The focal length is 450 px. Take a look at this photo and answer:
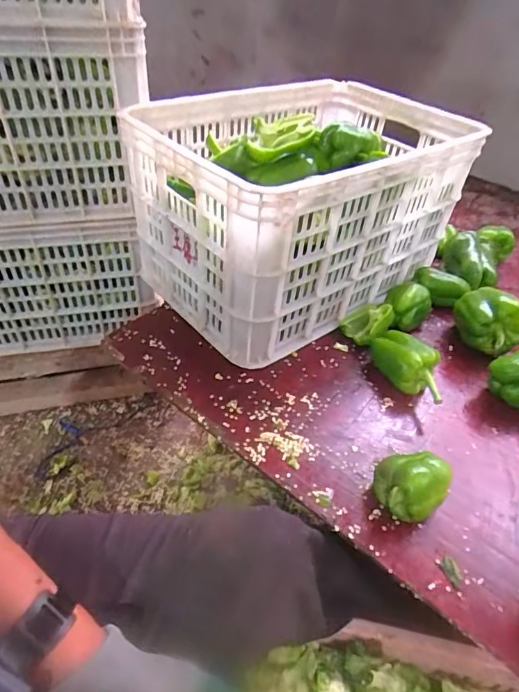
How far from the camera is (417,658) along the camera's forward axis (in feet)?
1.745

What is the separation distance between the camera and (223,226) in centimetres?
56.5

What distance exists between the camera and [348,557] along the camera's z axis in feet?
1.873

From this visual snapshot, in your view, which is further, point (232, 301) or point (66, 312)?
point (66, 312)

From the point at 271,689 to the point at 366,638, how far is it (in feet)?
0.400

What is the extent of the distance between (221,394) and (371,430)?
217mm

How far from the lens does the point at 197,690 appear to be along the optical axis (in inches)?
14.94

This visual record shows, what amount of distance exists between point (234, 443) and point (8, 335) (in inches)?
22.97

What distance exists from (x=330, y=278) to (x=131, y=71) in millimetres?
435

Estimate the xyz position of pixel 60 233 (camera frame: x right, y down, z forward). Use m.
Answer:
(-0.352, -0.198, 0.791)

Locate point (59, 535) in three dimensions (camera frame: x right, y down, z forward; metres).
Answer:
(-0.217, 0.205, 0.486)

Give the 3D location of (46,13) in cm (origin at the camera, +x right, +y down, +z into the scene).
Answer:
(-28.6, -44.8, 60.4)

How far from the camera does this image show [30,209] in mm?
751

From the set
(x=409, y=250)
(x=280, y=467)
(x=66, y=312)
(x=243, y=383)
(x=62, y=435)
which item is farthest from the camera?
(x=62, y=435)

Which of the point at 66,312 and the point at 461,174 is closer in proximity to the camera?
the point at 461,174

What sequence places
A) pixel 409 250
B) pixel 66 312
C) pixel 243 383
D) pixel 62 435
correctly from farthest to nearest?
pixel 62 435 > pixel 66 312 > pixel 409 250 > pixel 243 383

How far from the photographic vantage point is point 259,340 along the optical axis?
65.8 cm

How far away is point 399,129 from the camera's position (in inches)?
33.37

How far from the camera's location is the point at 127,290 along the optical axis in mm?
907

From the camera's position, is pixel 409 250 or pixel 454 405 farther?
pixel 409 250

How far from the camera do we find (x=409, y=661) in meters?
0.540

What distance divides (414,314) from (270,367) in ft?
0.881

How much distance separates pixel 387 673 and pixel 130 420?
2.355 ft
